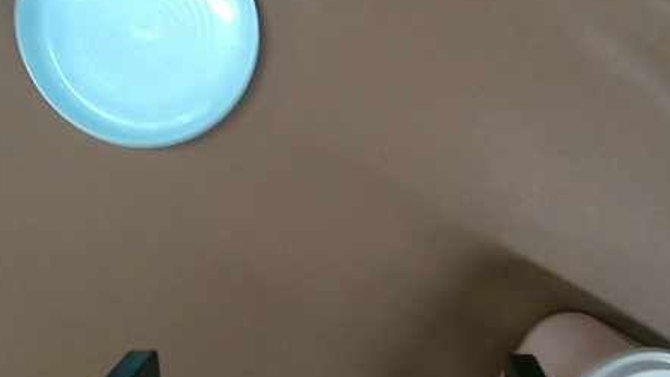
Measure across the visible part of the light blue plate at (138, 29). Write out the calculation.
Physical size ≈ 18.5 cm
Edges: (15, 26), (257, 26)
Size in pixels = 257 − 15 = 242 px
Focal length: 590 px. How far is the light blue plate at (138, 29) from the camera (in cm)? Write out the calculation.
Distance from the camera = focal length × physical size ÷ size in pixels = 590 × 18.5 ÷ 242 = 45.1 cm
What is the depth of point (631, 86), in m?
0.526
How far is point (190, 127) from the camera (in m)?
0.479
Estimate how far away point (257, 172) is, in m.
0.503
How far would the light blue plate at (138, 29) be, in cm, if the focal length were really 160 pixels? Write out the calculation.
Distance from the camera = focal length × physical size ÷ size in pixels = 160 × 18.5 ÷ 242 = 12.2 cm
